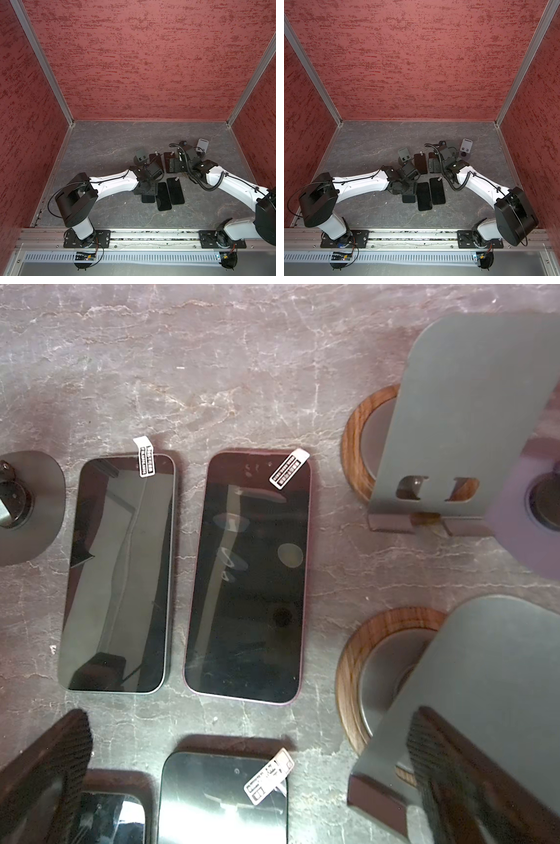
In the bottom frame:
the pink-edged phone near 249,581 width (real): 0.07 m
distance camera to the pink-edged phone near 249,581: 0.21 m
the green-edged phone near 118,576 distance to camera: 0.22 m
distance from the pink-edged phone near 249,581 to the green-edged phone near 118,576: 0.09 m
